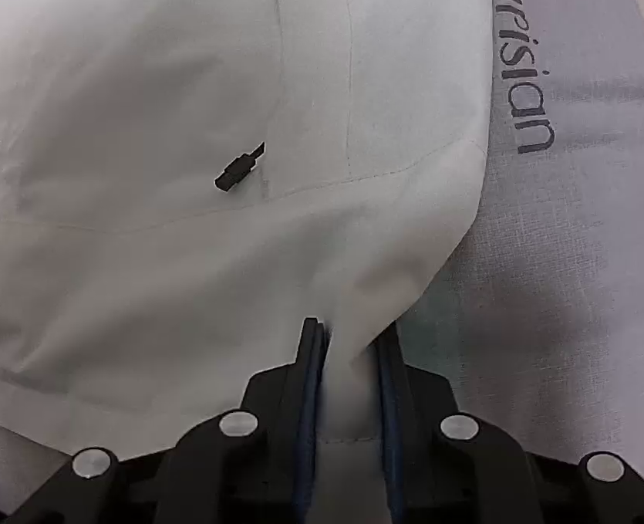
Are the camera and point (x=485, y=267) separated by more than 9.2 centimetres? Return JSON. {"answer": true}
